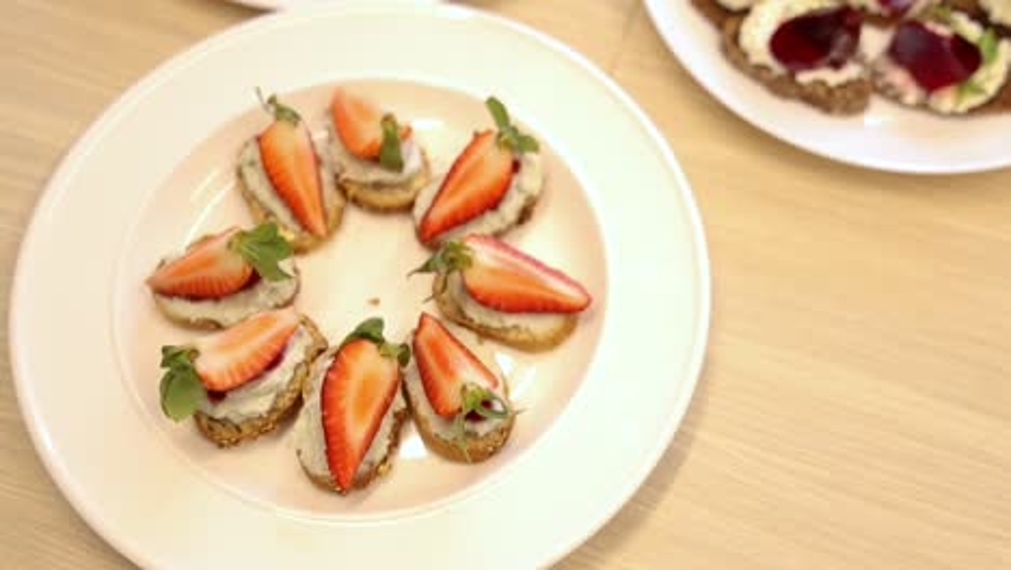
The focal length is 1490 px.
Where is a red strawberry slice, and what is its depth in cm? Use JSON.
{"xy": [355, 404], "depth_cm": 51.2}
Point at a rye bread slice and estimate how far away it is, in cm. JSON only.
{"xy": [796, 89], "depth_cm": 58.7}
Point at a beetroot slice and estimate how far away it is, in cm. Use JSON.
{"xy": [934, 55], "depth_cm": 57.9}
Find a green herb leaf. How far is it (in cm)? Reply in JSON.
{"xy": [180, 383], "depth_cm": 50.4}
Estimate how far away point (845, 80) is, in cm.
58.7
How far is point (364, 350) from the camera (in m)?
0.518
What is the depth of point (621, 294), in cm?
54.8
